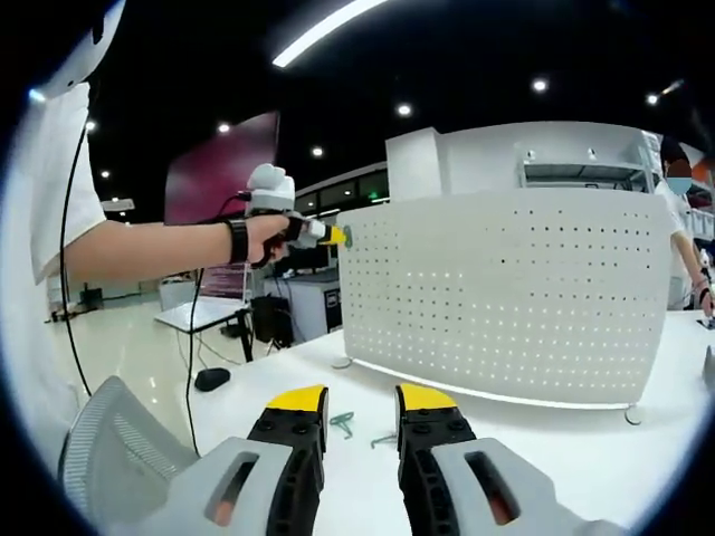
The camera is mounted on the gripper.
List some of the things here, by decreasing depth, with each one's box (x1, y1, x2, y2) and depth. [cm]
- white folding table: [154, 296, 254, 363], 68.7 cm
- large display screen: [164, 113, 278, 299], 67.1 cm
- green plastic hook: [328, 412, 354, 439], 33.7 cm

